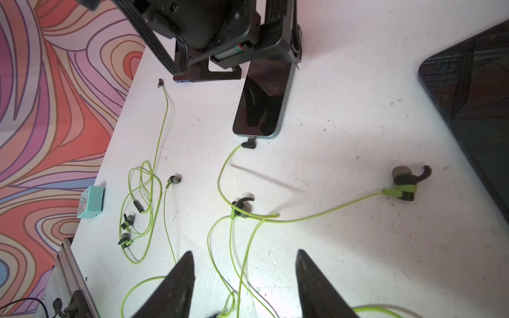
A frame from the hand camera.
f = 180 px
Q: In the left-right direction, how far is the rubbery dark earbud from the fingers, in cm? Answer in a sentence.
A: Compared with the fingertips, the rubbery dark earbud sits off to the side by 0.6cm to the left.
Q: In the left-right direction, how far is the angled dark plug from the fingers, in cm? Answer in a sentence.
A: Compared with the fingertips, the angled dark plug sits off to the side by 0.2cm to the right.
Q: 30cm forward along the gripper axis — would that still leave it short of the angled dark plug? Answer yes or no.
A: no
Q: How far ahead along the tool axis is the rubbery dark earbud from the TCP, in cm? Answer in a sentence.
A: The axial distance from the jaws to the rubbery dark earbud is 10.6cm.
